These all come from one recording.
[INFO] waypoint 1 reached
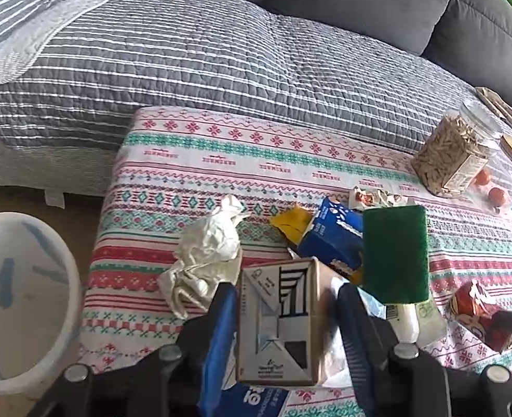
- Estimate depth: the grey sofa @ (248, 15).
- 65 centimetres
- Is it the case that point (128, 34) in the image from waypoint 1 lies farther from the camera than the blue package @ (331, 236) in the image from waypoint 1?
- Yes
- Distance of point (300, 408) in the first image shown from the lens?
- 22 centimetres
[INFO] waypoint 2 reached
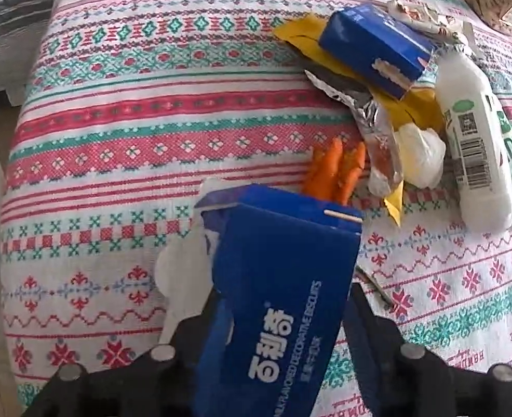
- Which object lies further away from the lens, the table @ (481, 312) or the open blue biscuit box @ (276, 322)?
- The table
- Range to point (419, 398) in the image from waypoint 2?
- 6 centimetres
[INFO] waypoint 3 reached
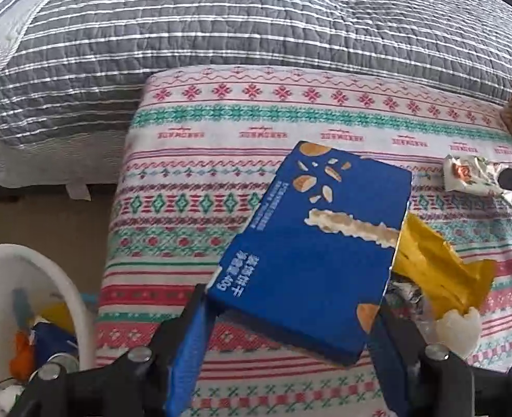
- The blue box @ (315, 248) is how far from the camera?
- 11 centimetres
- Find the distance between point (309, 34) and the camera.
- 31 centimetres
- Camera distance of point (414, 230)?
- 22 centimetres
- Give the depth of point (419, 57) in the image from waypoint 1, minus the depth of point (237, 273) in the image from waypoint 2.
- 79 centimetres
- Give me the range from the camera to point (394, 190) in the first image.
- 44 centimetres
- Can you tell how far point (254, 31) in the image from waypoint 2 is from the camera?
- 19 centimetres
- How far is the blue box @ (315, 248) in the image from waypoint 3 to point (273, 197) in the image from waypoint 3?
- 3 centimetres
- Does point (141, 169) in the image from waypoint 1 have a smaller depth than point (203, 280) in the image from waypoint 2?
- No
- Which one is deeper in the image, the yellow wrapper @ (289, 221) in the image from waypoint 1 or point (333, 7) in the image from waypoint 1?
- Point (333, 7) in the image from waypoint 1
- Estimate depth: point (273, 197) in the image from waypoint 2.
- 12 centimetres
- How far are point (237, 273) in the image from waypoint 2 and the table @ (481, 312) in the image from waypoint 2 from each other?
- 16 centimetres
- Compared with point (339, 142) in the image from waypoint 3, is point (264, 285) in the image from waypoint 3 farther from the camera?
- No
